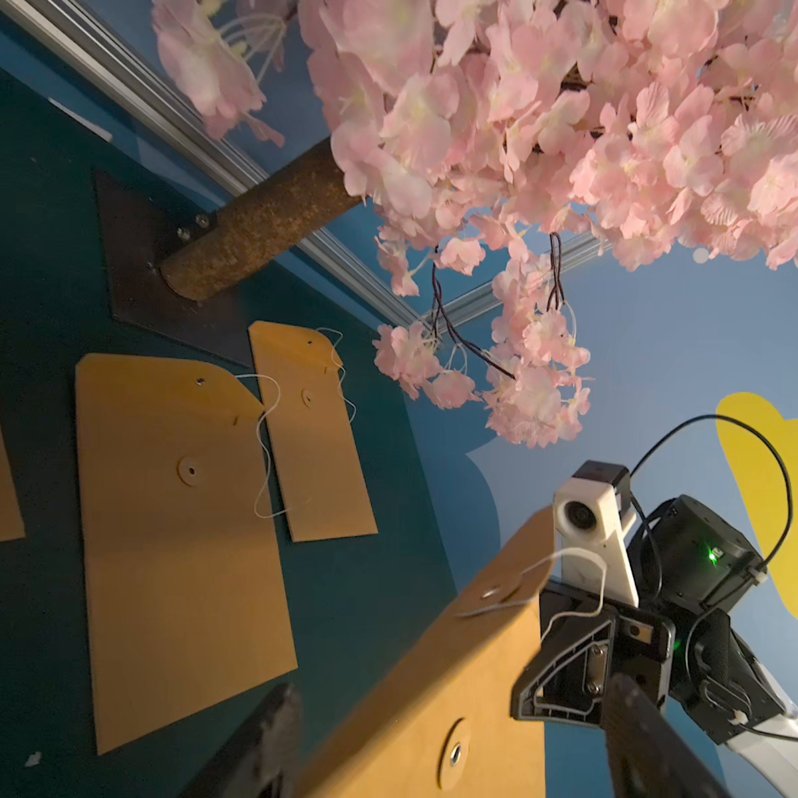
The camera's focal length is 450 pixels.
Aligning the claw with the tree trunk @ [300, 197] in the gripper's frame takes 12.3 cm to the left and 8.4 cm up.
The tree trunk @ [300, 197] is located 37.0 cm from the end effector's fingertips.
